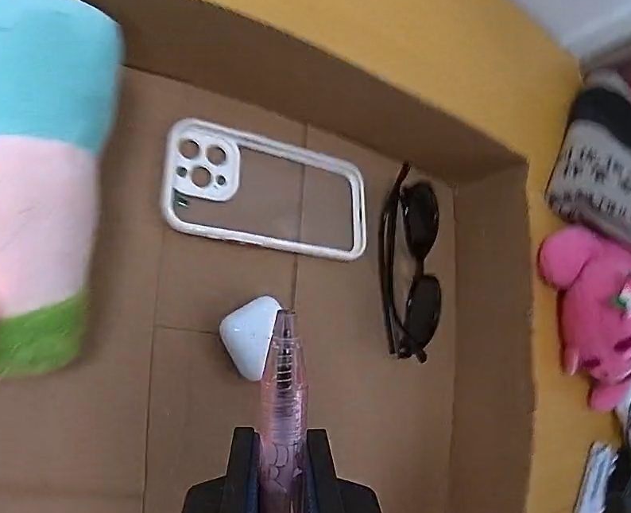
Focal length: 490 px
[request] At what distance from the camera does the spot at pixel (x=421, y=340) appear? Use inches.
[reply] Approx. 14.4 in.
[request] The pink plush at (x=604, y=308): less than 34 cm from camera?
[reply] No.
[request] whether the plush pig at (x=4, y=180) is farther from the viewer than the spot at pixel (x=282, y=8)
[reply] No.
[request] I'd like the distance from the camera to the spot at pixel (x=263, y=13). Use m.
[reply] Approx. 0.382 m.
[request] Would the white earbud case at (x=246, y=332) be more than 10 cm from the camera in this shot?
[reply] Yes.
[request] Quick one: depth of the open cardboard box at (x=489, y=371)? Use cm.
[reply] Approx. 37.0 cm.
